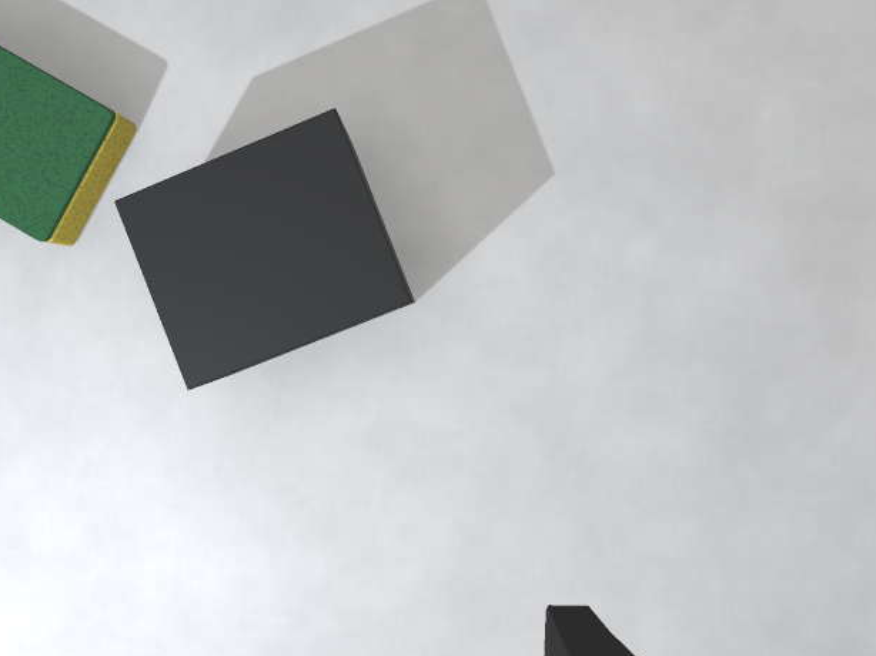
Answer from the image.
For alignment with the box at 264,250, how much vertical motion in the tool frame does the gripper need?
up: 4.3 centimetres
For alignment with the surface at 448,234, is a left correction of the hand required?
no
How far must the end effector move forward until its tips are level with the box at 264,250?
20.6 centimetres
What's the approach distance from the fingertips to the surface at 448,234?
27.6 centimetres
